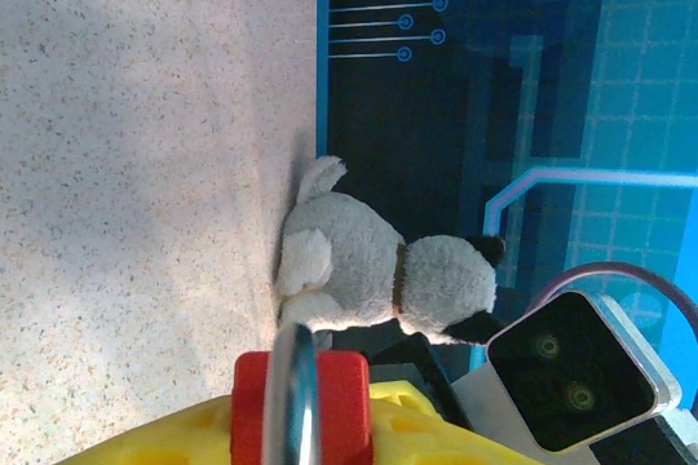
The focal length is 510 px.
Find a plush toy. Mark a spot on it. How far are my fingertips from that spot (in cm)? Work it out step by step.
Where the fingertips would meet: pixel (301, 425), depth: about 9.3 cm
Plush toy: pixel (350, 273), depth: about 51.5 cm
Ahead = object depth - fingertip depth = 51.5 - 9.3 = 42.2 cm
Right of the fingertips: about 5.6 cm
Down from the fingertips: about -0.1 cm
Total distance = sqrt(ahead^2 + right^2 + down^2) = sqrt(42.2^2 + 5.6^2 + (-0.1)^2) = 42.6 cm
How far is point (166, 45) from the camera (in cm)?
33.3
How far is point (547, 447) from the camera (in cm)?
16.2
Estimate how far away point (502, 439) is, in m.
0.17
